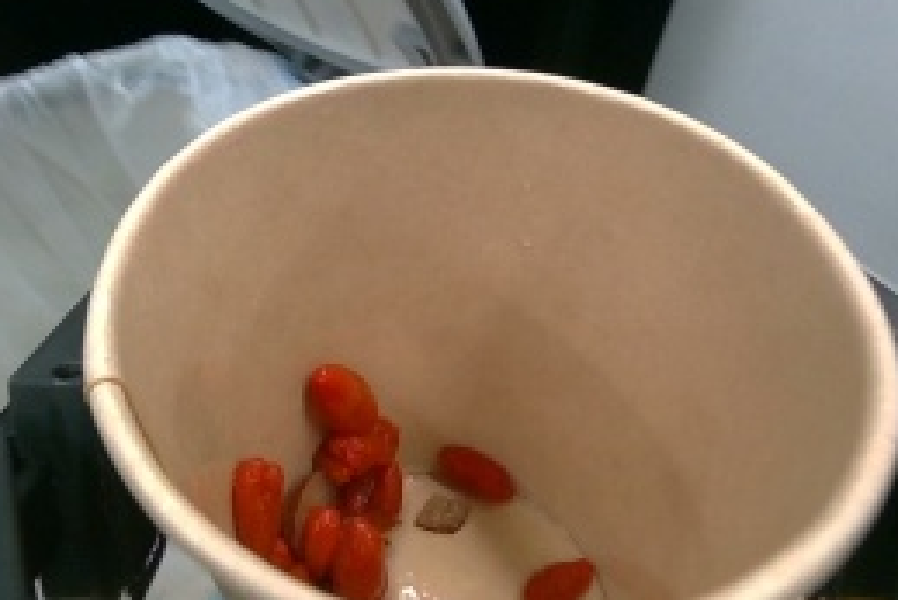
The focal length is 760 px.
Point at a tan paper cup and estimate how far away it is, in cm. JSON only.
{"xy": [480, 230], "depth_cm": 12.6}
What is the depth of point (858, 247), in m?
1.44
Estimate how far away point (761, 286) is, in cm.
8.6
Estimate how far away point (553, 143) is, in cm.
10.9
